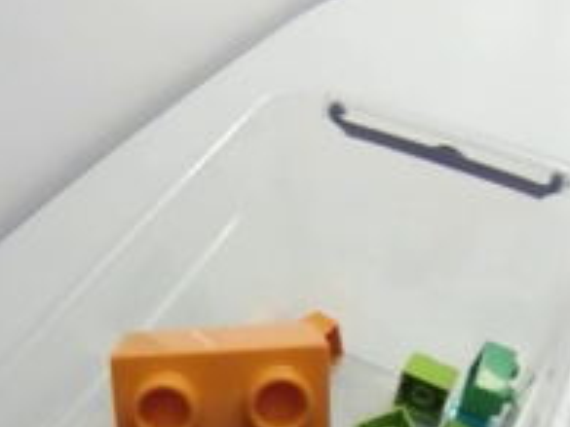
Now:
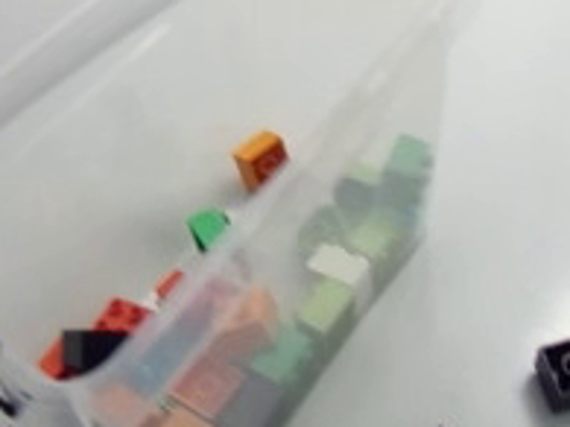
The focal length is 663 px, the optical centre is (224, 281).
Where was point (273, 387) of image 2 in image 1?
out of view
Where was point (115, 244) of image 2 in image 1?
out of view
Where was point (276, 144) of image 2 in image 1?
[331, 328]
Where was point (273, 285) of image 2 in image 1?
out of view
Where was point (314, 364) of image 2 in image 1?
out of view
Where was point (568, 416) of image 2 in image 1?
out of view
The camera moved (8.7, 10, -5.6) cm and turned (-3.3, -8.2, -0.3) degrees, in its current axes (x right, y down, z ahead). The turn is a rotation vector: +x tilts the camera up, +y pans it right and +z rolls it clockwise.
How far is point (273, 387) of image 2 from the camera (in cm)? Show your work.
Same point in image 1: out of view, so can't triangulate
Depth by eye ≈ 31.0 cm
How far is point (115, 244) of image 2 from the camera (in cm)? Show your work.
Same point in image 1: out of view, so can't triangulate
Depth by eye ≈ 40.0 cm
